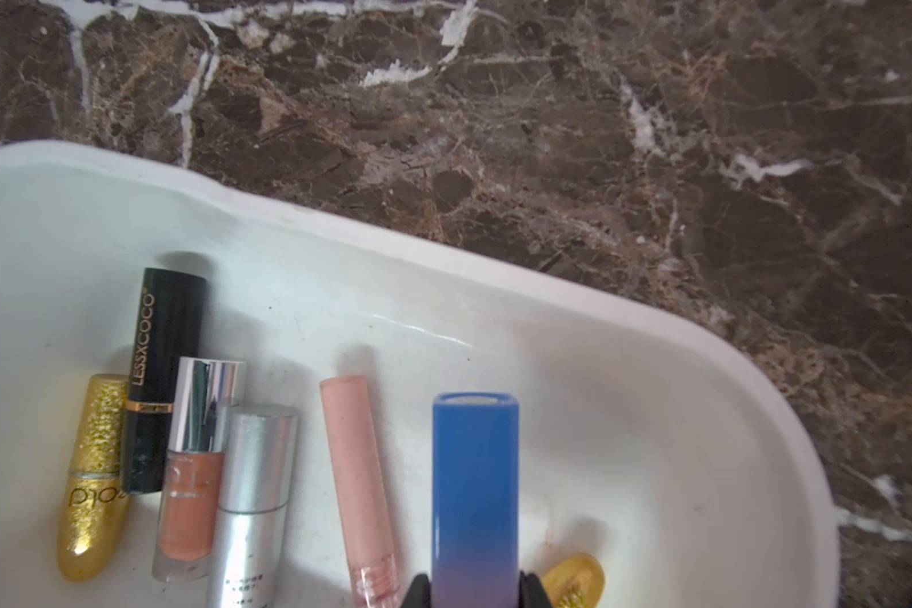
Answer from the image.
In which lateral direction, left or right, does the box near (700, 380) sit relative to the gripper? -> right
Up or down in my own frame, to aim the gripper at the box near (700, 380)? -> up
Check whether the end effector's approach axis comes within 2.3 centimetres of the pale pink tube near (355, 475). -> no
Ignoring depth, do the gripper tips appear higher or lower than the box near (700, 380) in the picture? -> lower
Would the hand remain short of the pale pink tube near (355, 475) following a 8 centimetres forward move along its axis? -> no
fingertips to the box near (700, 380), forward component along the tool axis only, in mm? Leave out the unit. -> 14
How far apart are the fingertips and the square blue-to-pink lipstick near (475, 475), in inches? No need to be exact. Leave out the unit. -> 1
